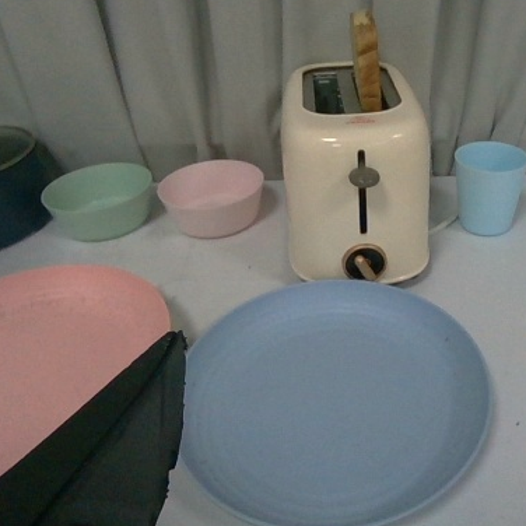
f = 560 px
Q1. Going 32 centimetres along the direction the fingers point: short of the pink plate at (16,370) still?
A1. no

Q2. The gripper tips — how far from the blue plate at (332,406), in cm? Use a full sentence.
A2. The gap between the jaw tips and the blue plate at (332,406) is about 33 centimetres.

Q3. Which way is the pink plate at (16,370), left or right of the gripper jaws? Use a full sentence.
A3. Horizontally, the pink plate at (16,370) is offset from the gripper to the left.

Q4. Does pointing the jaws straight at the pink plate at (16,370) require an upward or a downward shift in the gripper camera image? Use a full sentence.
A4. Seen from the hand camera, aiming at the pink plate at (16,370) calls for a shift down.

